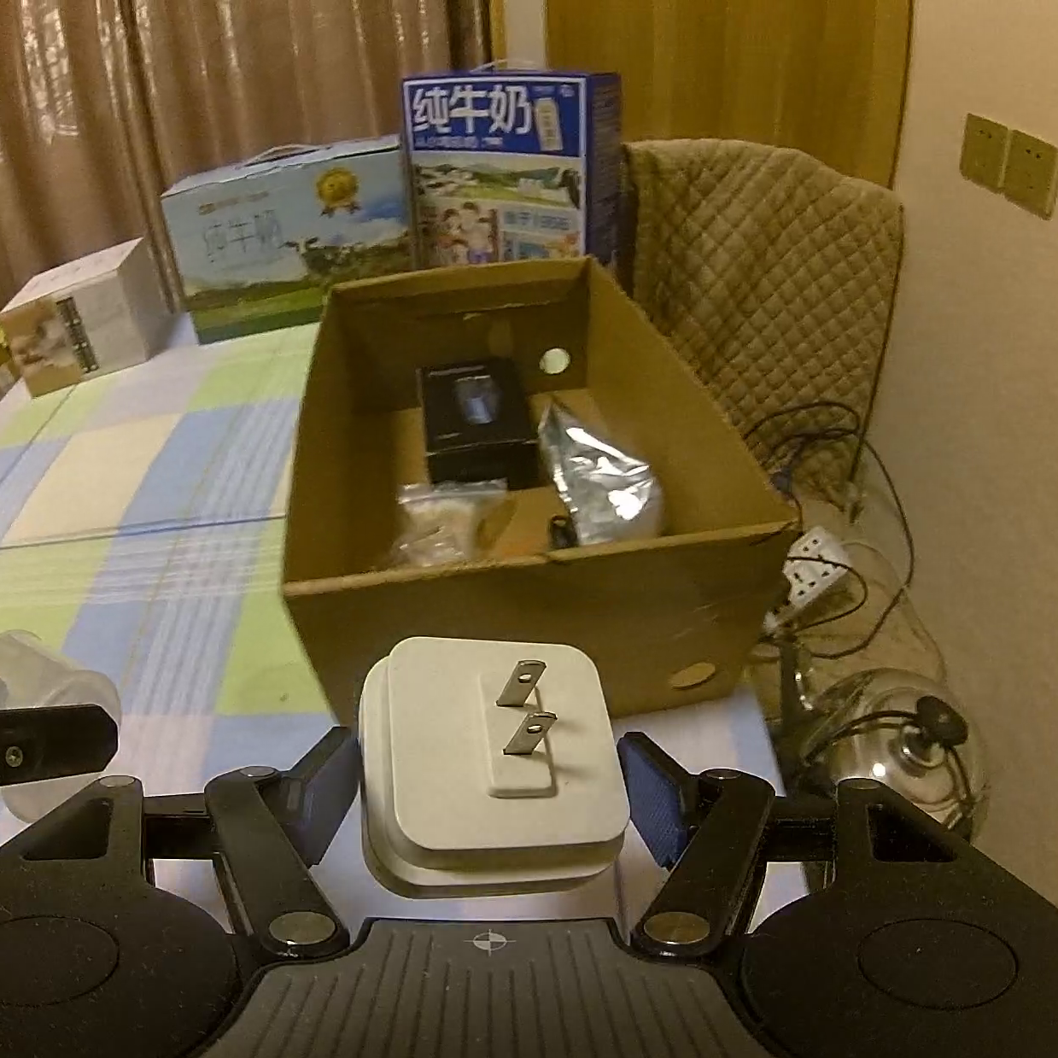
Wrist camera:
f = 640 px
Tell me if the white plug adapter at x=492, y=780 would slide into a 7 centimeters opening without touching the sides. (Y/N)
Y
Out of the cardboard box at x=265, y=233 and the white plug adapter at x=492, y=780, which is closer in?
white plug adapter
